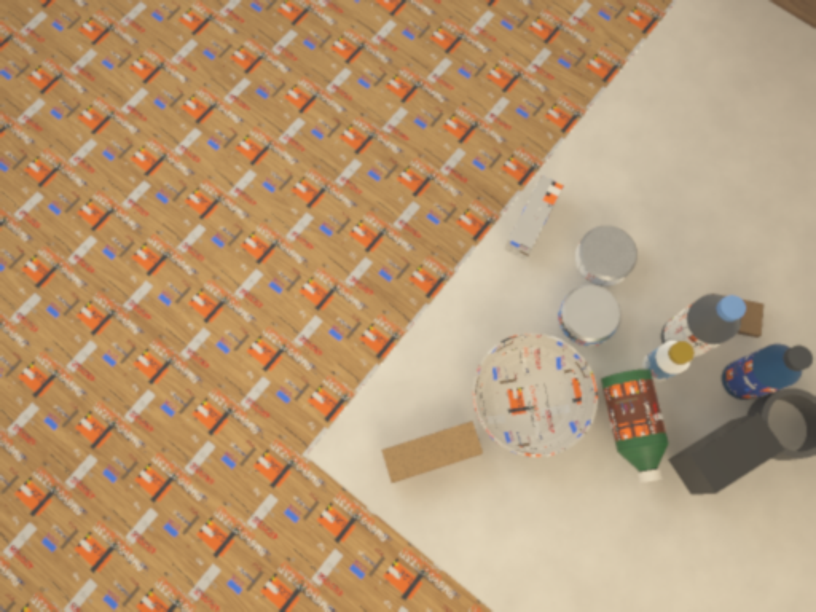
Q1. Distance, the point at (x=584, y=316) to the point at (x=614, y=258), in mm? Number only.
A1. 99

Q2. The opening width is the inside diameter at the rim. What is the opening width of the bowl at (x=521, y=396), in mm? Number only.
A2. 162

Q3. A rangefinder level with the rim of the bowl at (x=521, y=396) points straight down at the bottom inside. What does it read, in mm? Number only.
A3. 46

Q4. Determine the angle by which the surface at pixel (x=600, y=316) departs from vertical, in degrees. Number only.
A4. 90

